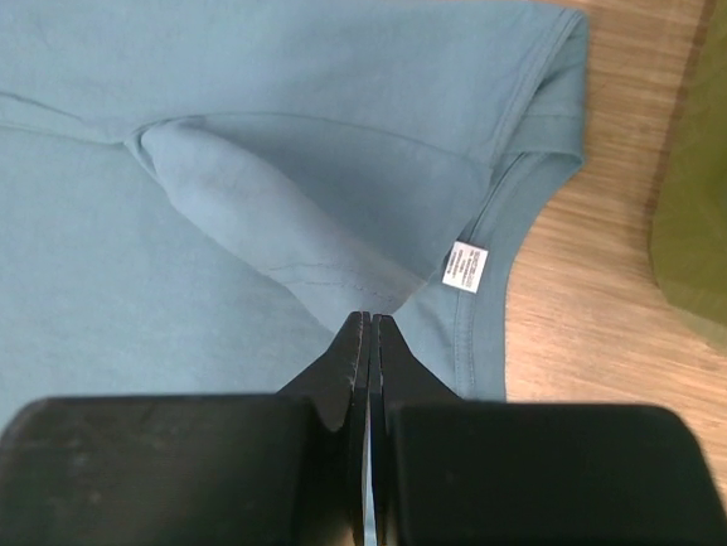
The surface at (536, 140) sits 27 cm from the camera.
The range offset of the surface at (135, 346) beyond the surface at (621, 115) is 5 cm.
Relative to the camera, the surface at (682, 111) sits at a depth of 26 cm.
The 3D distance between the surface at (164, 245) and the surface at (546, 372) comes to 25 cm.
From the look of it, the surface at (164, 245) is 31 cm from the camera.
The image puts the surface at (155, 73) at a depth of 31 cm.
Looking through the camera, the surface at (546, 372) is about 29 cm away.
